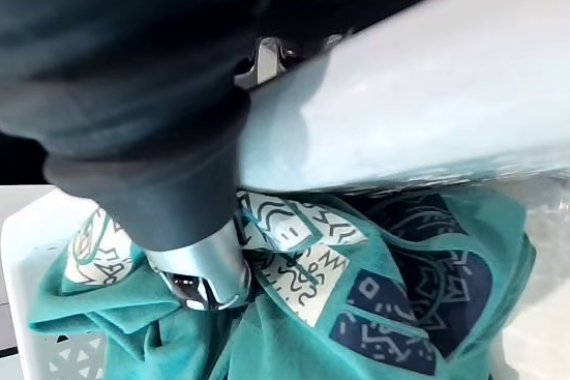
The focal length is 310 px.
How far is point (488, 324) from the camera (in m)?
0.11
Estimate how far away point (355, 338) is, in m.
0.08
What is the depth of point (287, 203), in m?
0.08
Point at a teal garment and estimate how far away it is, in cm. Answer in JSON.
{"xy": [359, 344], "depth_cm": 8.0}
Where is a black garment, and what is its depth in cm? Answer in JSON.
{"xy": [109, 49], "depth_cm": 4.4}
